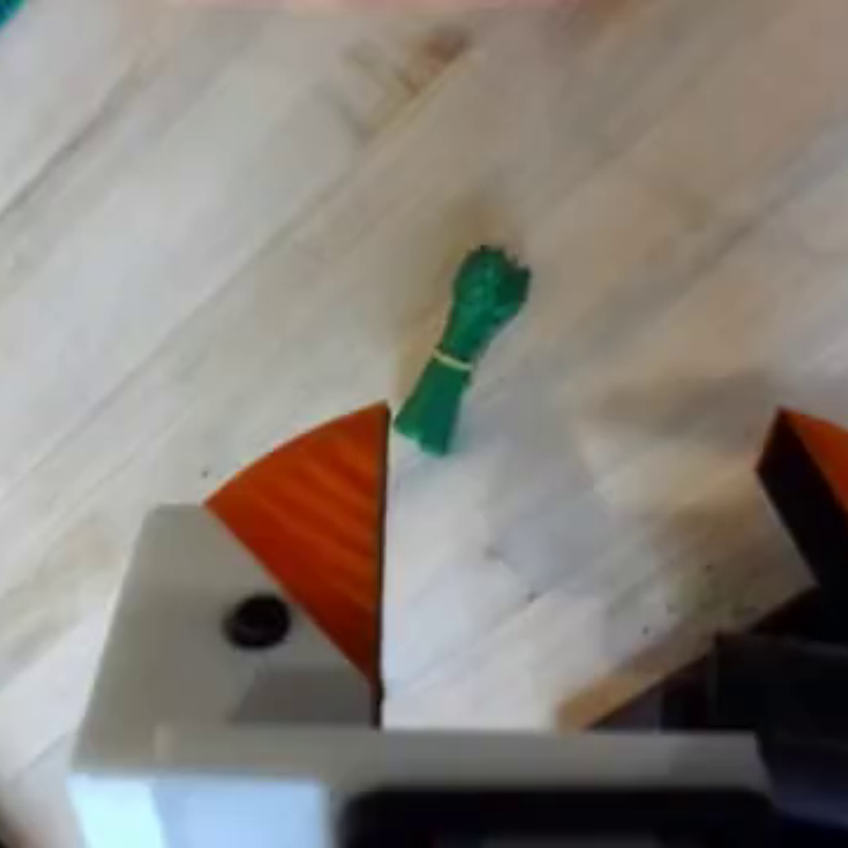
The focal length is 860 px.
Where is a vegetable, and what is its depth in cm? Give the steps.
Pixel: (455, 354)
Edges: (414, 440), (506, 254)
Span in the image = sqrt((506 - 414)**2 + (440 - 254)**2) = 208 px
True span ~ 9.5 cm
Distance = focal length * true span / span in the image = 860 * 9.5 / 208 = 39.3 cm
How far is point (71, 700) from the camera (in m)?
0.492
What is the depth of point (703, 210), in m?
0.378
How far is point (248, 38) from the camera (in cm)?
47.8
